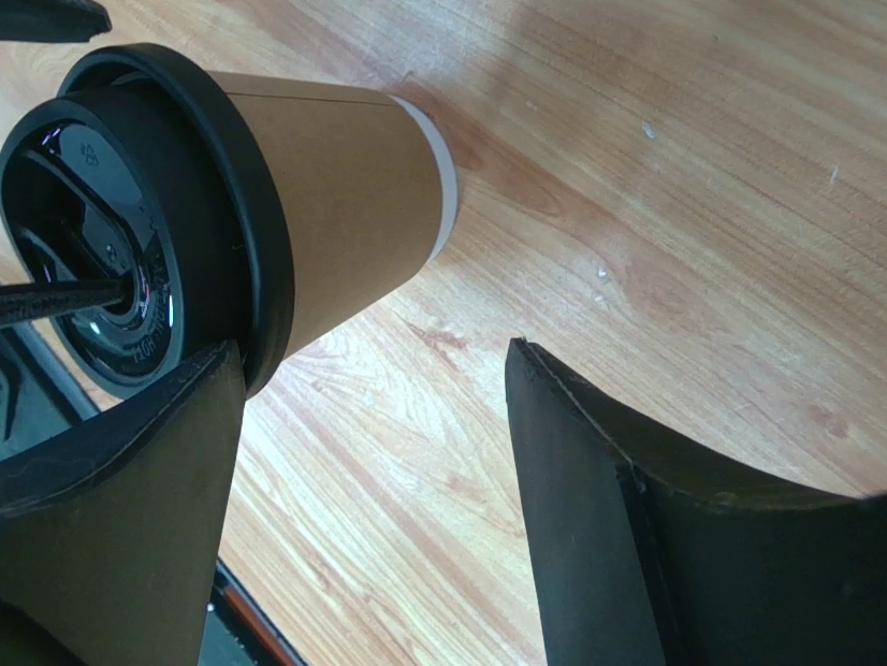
Q: What lateral offset separates the black sip lid from the gripper's fingertips?
1: right by 4.7 cm
2: left by 4.7 cm
A: 2
Q: What's the remaining forward stroke to the black sip lid?
A: 1.9 cm
